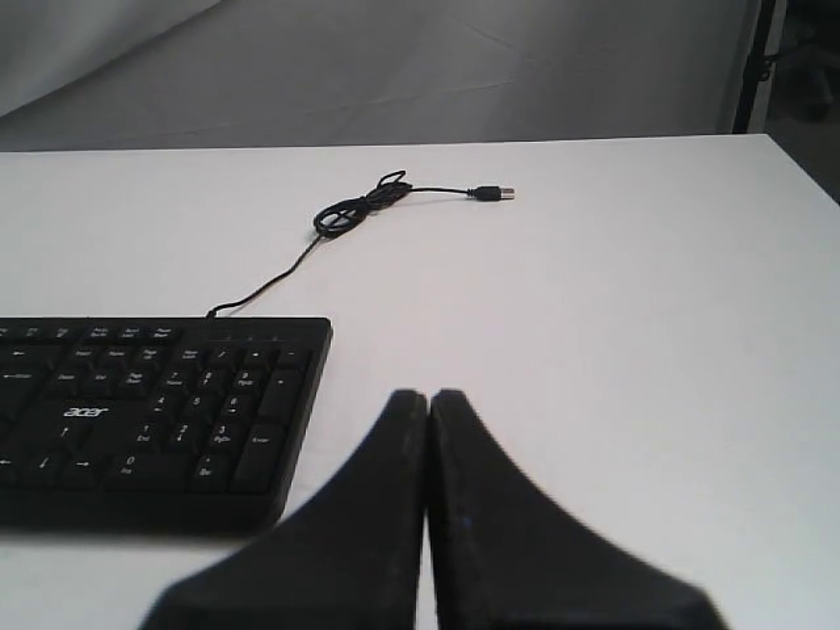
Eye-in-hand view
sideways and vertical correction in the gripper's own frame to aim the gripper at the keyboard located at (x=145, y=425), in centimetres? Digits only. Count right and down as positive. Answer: [-13.5, 10.3]
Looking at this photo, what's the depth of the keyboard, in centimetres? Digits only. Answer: 32.3
